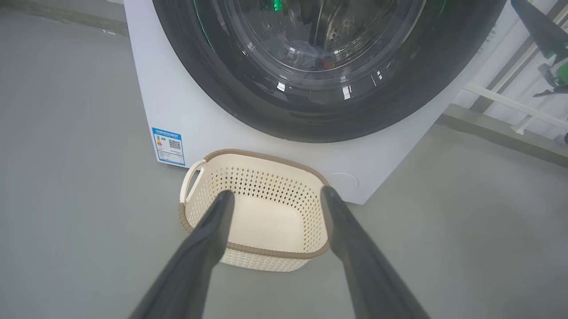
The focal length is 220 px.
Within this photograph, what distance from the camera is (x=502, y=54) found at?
106.5 centimetres

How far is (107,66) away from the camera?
75.6 cm

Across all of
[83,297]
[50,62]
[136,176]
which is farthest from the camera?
[50,62]

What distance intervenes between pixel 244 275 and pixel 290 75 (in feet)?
1.279

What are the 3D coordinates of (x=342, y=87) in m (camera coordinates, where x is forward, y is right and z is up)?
(0.384, 0.103, 0.121)

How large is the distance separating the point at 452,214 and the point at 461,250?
0.433 ft

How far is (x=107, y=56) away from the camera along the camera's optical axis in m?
0.793

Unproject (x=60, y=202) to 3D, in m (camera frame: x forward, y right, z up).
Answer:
(0.423, -0.459, -0.095)

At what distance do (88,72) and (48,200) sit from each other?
0.509m

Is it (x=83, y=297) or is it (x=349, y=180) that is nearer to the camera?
(x=83, y=297)

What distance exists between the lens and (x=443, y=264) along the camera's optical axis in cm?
55.5

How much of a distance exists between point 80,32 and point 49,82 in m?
0.390

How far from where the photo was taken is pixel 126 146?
1.826 ft

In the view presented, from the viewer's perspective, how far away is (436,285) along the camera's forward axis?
0.508 m

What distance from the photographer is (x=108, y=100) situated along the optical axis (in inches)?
25.66

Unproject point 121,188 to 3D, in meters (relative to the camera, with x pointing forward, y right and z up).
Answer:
(0.477, -0.364, -0.073)

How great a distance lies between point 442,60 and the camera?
307mm

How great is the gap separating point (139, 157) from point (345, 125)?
1.659 feet

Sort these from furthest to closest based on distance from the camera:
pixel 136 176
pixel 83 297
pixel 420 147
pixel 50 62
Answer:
pixel 420 147
pixel 50 62
pixel 136 176
pixel 83 297

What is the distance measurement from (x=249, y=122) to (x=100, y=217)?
1.174 feet

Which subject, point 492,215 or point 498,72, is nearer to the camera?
point 492,215

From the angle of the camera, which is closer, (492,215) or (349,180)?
(349,180)

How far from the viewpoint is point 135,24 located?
33.4cm
